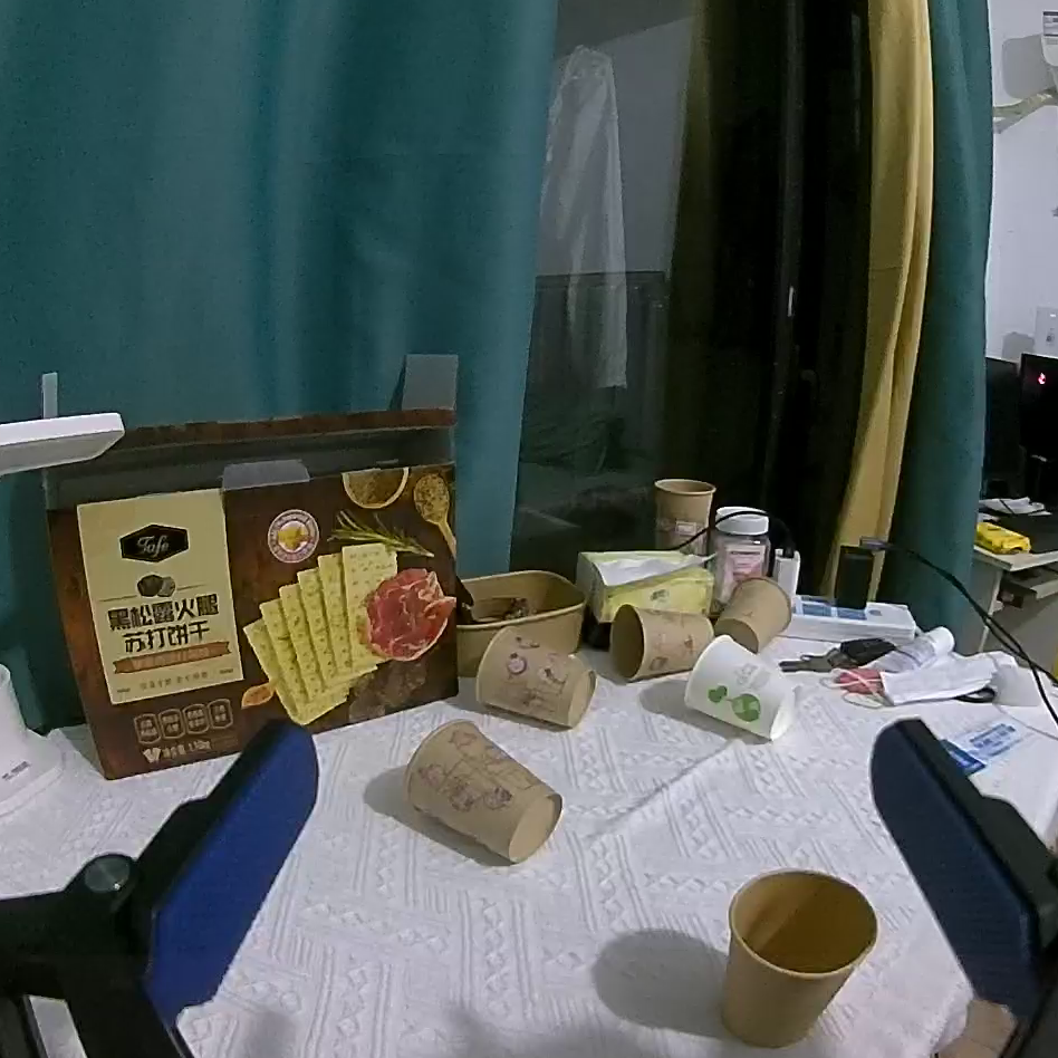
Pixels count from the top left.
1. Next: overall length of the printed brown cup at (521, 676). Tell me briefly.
I'd say 9.7 cm.
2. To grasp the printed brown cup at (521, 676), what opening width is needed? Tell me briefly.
I'd estimate 6.1 cm.
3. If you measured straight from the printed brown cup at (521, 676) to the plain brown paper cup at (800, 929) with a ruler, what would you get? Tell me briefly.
I'd say 31.8 cm.
